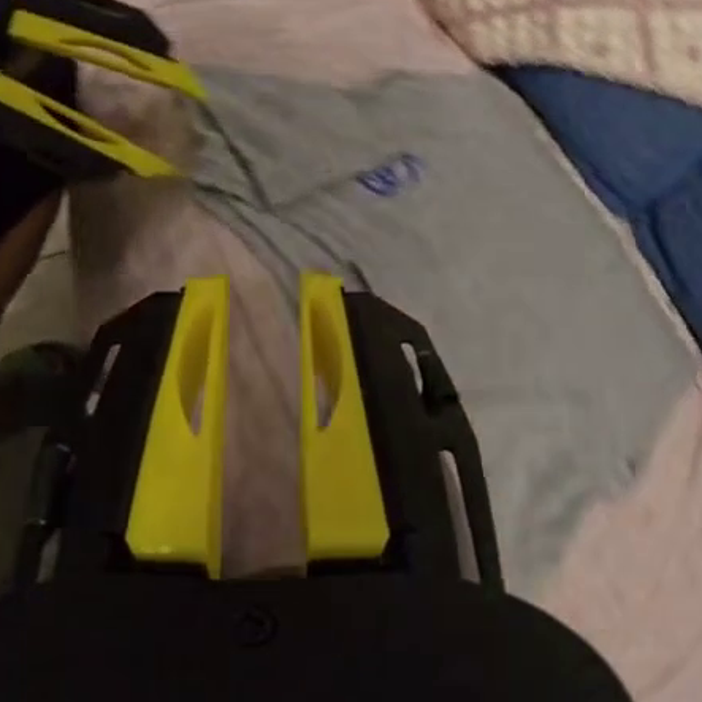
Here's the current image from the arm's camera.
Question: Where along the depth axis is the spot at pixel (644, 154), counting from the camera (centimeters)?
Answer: 61.8cm

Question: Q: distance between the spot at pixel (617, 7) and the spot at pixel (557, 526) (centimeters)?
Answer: 78.4cm

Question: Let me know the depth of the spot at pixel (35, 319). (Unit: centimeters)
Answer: 73.9cm

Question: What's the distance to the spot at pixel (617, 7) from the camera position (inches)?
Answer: 21.0in

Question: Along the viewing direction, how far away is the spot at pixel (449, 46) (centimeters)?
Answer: 67.1cm

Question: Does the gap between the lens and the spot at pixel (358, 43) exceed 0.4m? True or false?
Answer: true

